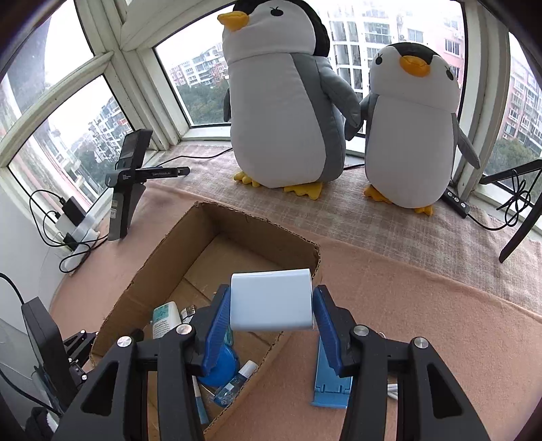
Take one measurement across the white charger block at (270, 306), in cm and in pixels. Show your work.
True span ≈ 3.3 cm
Edges: (268, 271), (273, 331)
Apparent span = √((273 - 268)² + (331 - 271)²) = 60 px
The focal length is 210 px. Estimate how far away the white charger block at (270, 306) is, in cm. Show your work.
Depth = focal length × true span / apparent span = 210 × 3.3 / 60 = 11.6 cm
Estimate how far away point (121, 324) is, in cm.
19.0
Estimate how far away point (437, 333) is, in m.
0.15
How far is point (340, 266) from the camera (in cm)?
22.2
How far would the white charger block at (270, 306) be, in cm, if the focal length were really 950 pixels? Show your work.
Depth = focal length × true span / apparent span = 950 × 3.3 / 60 = 52.2 cm
